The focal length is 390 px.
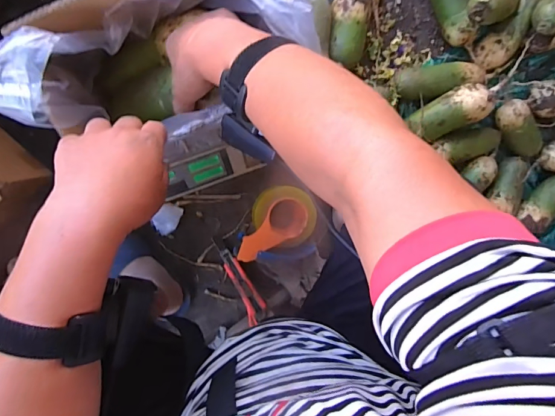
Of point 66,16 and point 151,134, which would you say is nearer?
point 151,134

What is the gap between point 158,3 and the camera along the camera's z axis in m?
0.448

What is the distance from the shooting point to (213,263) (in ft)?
2.611

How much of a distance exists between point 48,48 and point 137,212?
7.42 inches

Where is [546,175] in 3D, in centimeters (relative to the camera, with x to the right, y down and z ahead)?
(57.8, -7.0, 85.5)

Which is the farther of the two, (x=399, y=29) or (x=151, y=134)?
(x=399, y=29)

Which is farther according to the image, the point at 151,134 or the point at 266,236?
the point at 266,236

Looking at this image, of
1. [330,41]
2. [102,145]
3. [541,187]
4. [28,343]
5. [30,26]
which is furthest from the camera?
[541,187]

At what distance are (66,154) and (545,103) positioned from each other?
864 mm

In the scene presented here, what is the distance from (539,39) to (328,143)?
2.504 feet

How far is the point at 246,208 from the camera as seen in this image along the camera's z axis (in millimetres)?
790

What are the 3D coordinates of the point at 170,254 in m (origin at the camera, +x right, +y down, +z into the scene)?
(-0.210, 0.090, 0.768)

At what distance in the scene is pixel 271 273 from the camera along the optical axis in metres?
0.813

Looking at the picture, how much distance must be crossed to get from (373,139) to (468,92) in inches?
23.07

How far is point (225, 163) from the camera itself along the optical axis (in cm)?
73.2

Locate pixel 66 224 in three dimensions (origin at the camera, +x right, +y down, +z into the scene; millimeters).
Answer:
(-141, 11, 261)

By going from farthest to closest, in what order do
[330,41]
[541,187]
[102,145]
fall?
[541,187], [330,41], [102,145]

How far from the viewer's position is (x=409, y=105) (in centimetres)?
80.6

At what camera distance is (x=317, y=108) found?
25.4cm

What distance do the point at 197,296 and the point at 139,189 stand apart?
0.537m

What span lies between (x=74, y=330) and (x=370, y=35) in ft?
2.395

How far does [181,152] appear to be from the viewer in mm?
660

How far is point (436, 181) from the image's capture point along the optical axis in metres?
0.218
